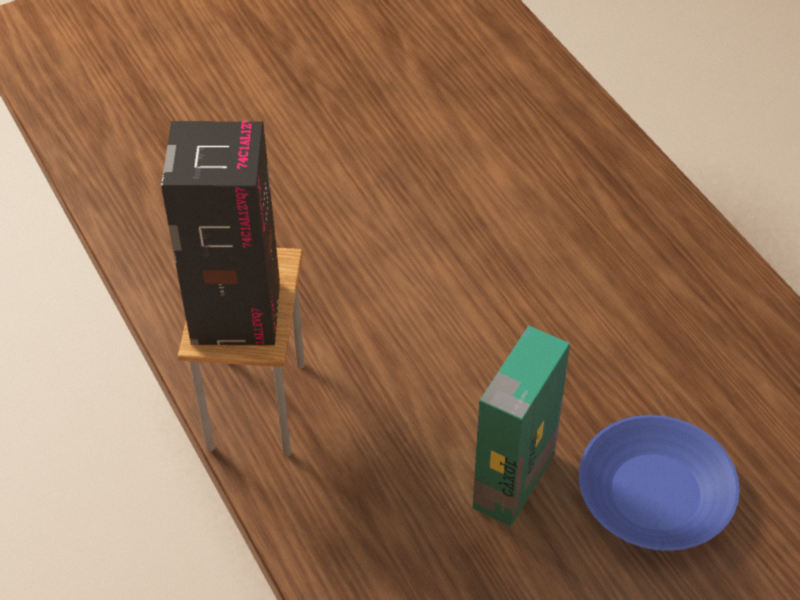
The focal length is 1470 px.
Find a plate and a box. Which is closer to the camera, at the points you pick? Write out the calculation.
Plate: pixel (659, 482), depth ≈ 136.8 cm
Box: pixel (519, 424), depth ≈ 121.6 cm
Comparison: 121.6 < 136.8
Answer: box
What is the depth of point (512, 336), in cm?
148.4
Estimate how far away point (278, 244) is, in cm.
156.4
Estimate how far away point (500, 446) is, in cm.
125.5
